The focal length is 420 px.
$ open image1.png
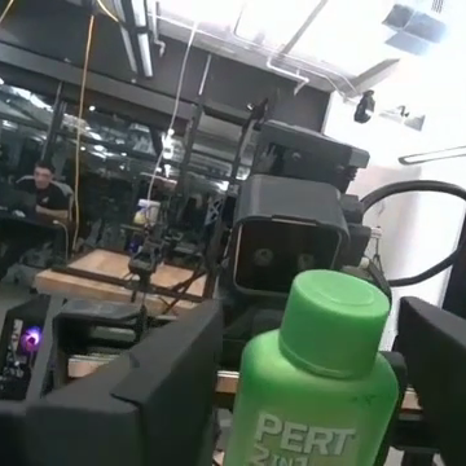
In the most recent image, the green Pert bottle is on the right.
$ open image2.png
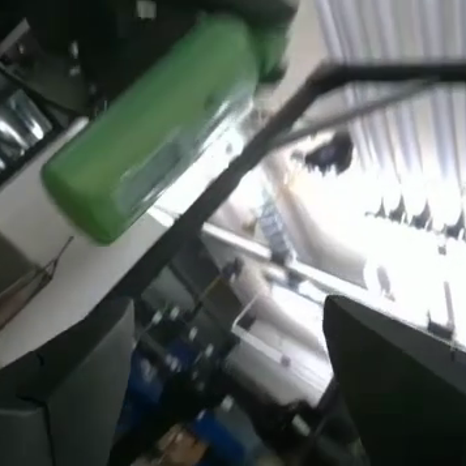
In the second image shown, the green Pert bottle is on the left.
